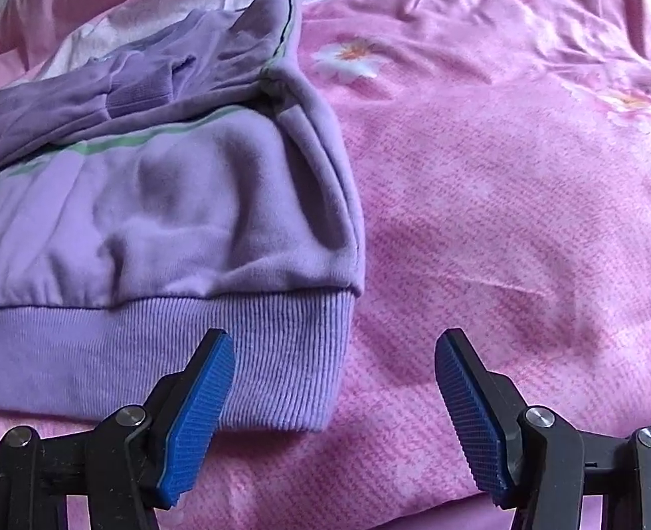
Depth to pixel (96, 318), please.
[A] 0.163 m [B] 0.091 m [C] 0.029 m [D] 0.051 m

A

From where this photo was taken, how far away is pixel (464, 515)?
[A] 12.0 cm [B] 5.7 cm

A

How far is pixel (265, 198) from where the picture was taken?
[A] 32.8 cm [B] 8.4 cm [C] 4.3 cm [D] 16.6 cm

D

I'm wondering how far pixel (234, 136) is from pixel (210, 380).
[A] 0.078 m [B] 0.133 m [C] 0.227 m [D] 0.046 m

B

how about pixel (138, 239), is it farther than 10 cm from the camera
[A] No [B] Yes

B

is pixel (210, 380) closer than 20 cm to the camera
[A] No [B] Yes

B

